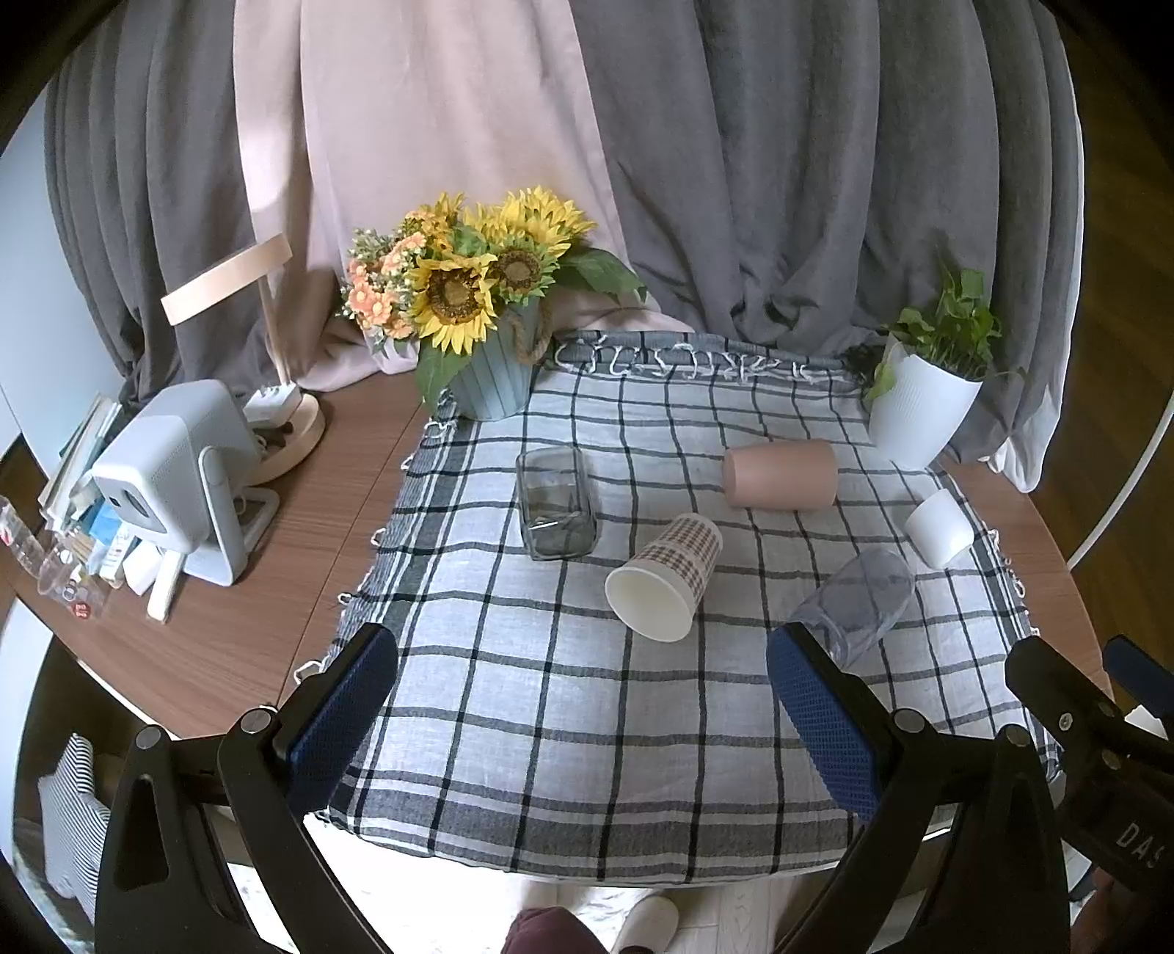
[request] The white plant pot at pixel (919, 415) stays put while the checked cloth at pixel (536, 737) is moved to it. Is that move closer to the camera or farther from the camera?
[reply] Farther
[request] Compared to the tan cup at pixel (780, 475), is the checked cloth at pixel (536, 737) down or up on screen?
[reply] Down
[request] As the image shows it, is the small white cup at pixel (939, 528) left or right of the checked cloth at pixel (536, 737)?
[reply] Right
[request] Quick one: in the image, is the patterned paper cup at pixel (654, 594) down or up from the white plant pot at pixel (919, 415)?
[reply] Down
